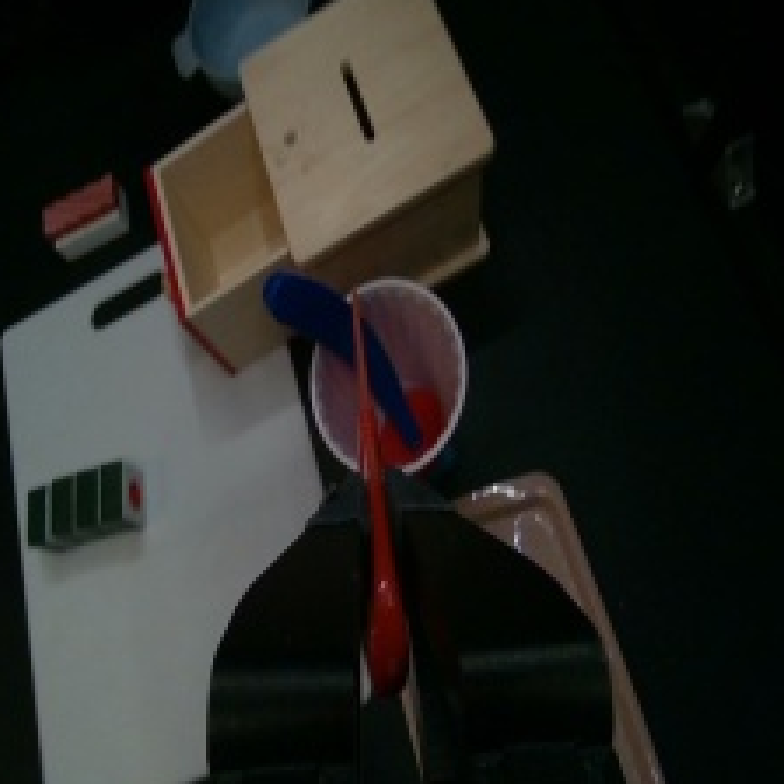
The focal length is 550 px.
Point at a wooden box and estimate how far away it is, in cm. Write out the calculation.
Pixel: (358, 148)
Edges: (162, 235), (474, 101)
Span in pixels = √((474 − 162)² + (235 − 101)²) = 340 px
Actual span ≈ 24.1 cm
Distance = focal length × actual span ÷ span in pixels = 550 × 24.1 ÷ 340 = 39.0 cm
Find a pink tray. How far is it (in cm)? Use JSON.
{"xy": [530, 512], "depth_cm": 41.1}
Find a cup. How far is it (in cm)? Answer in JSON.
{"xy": [421, 337], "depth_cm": 38.6}
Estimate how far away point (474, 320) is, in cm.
44.8
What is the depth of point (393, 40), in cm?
38.4
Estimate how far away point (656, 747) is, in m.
0.368
